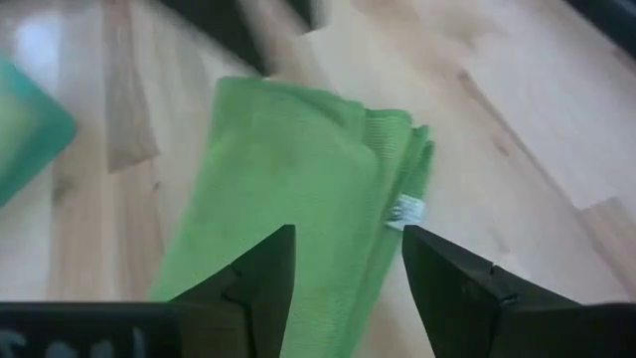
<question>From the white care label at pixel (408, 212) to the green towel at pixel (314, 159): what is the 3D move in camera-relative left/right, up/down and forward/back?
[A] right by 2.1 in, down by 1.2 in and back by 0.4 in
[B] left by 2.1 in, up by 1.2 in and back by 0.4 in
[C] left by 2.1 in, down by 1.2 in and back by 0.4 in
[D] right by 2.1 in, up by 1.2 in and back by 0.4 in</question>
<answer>B</answer>
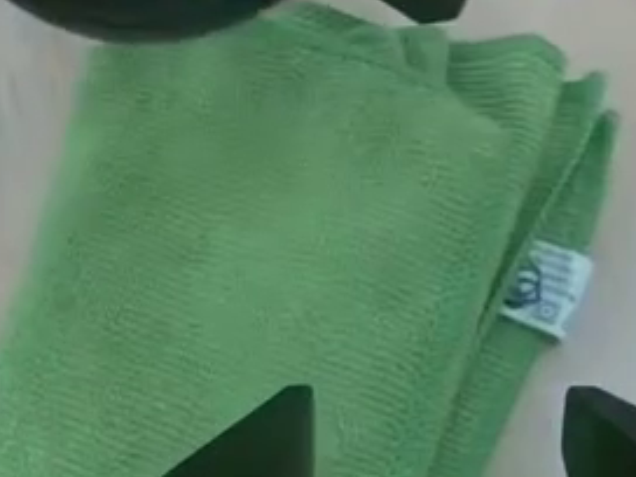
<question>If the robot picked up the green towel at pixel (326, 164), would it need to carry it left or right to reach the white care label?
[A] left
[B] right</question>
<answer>B</answer>
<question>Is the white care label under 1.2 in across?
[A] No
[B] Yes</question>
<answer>B</answer>
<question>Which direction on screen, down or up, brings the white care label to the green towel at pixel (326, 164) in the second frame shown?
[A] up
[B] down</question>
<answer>A</answer>
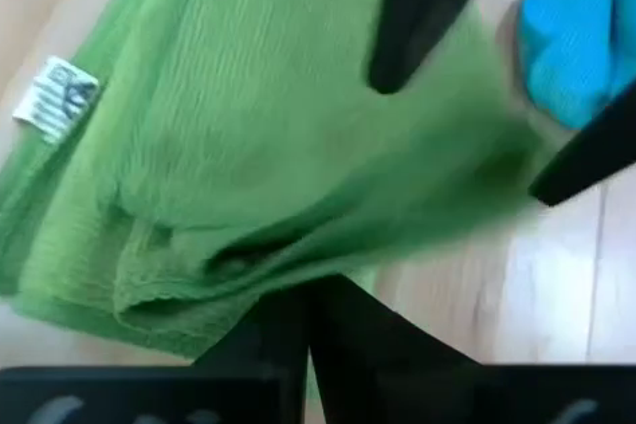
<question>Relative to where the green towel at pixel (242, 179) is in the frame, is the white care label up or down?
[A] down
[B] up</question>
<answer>B</answer>
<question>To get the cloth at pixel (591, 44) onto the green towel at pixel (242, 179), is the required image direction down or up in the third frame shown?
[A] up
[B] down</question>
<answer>B</answer>
